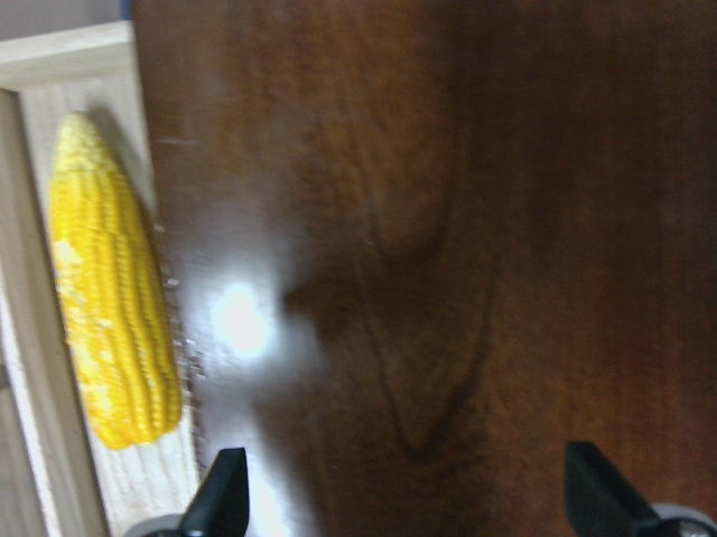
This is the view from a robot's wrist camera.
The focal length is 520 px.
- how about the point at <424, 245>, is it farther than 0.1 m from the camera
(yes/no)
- Yes.
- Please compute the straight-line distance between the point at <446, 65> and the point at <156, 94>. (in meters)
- 0.106 m.
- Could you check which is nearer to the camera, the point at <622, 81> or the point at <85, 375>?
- The point at <622, 81>.
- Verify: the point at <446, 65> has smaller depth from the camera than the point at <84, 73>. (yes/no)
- Yes.
